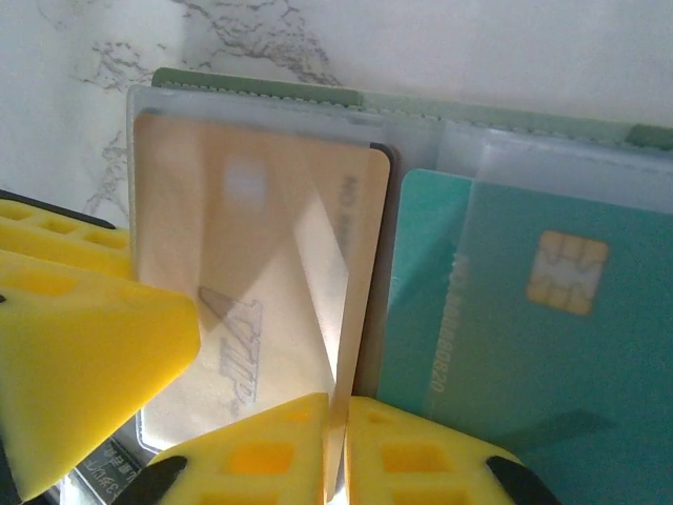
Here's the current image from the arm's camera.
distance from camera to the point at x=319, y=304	82 mm
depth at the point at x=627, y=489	62 mm
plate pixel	no plate visible
